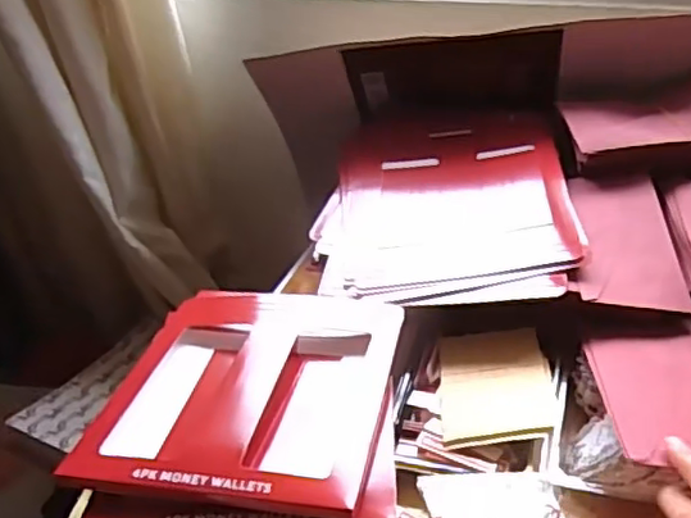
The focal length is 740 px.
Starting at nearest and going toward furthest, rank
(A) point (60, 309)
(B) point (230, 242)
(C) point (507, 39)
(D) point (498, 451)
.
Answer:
(D) point (498, 451) < (C) point (507, 39) < (B) point (230, 242) < (A) point (60, 309)

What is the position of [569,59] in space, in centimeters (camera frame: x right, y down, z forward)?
(25.6, -22.7, 82.7)

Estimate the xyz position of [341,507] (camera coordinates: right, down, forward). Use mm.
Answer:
(-2, 149, 446)

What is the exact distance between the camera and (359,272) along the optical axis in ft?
2.15

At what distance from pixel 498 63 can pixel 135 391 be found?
0.52 m

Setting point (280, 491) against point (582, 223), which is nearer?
point (280, 491)

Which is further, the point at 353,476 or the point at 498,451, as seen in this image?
the point at 498,451

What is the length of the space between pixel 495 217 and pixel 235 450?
1.076 ft

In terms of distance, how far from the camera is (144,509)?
0.48m

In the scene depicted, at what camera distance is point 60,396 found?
1.01 m

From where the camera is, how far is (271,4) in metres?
0.94

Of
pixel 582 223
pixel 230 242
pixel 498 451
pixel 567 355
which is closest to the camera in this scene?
pixel 498 451

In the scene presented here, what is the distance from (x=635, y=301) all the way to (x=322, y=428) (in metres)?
0.27

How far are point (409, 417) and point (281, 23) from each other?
58.0cm

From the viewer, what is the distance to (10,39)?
86.6cm

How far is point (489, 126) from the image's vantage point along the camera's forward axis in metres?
0.79

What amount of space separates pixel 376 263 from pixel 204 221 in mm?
486

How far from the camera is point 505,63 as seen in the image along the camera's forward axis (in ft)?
2.67

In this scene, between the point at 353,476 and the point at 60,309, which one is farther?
the point at 60,309

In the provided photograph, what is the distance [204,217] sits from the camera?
108.1 cm

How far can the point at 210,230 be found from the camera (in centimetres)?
109.5

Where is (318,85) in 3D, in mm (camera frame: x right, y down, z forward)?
(-29, -193, 827)
